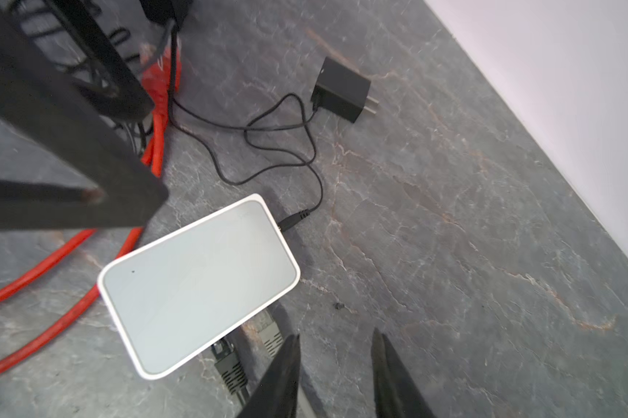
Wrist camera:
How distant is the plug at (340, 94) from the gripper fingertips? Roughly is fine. Something like 20 cm.
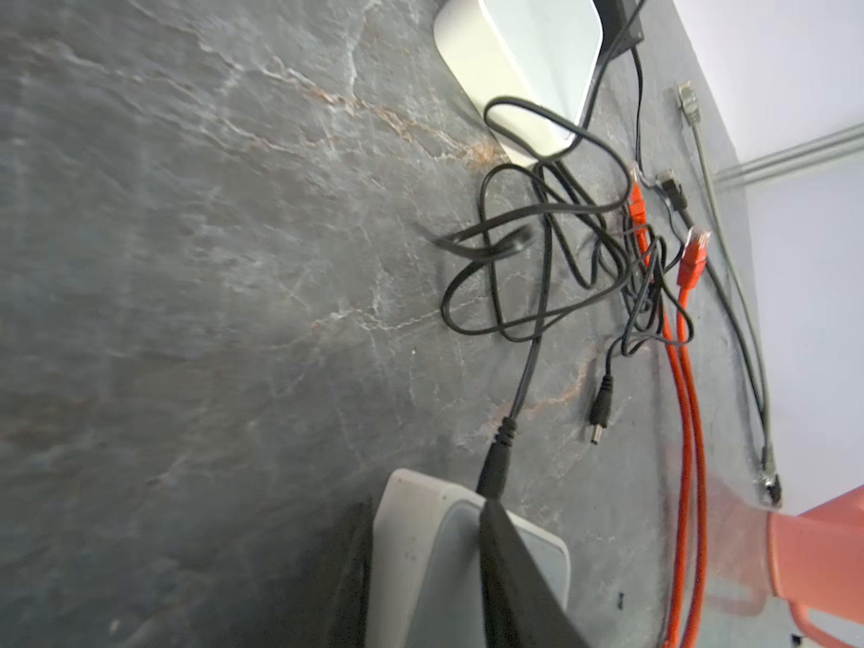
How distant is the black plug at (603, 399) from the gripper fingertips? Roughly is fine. Something like 14 cm.
